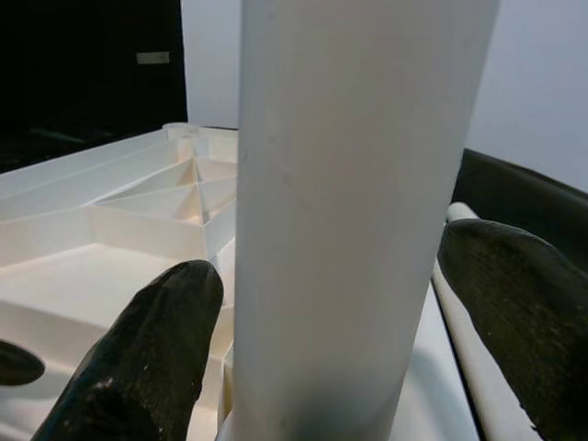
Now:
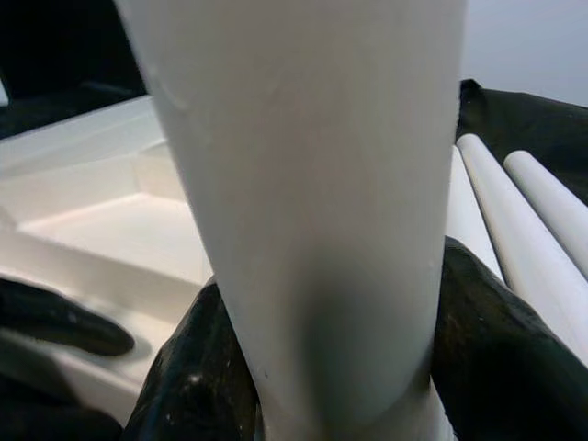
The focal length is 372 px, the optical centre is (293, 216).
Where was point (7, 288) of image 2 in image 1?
out of view
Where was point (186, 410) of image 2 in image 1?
on the gripper
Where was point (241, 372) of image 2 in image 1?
on the gripper
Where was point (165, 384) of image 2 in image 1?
on the gripper
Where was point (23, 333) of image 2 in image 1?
out of view
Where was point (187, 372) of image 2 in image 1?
on the gripper
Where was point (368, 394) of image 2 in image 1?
out of view
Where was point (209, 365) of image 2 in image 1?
on the gripper
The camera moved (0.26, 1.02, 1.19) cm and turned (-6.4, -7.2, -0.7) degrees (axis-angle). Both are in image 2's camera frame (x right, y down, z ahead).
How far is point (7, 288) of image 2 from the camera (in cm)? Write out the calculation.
Same point in image 1: out of view, so can't triangulate
Depth ≈ 15.4 cm
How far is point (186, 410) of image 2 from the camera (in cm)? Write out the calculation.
Same point in image 1: it moves with the camera, so can't triangulate
Depth ≈ 5.3 cm
